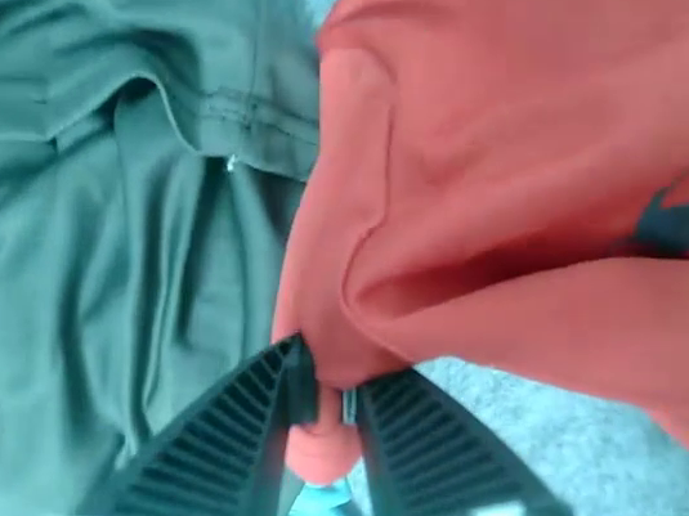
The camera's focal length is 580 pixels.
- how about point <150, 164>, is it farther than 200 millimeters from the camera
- No
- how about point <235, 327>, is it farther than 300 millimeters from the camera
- No
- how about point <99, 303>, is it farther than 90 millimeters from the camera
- Yes
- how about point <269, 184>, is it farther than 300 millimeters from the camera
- No
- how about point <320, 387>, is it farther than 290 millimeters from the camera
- No
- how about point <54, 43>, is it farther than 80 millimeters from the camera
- Yes
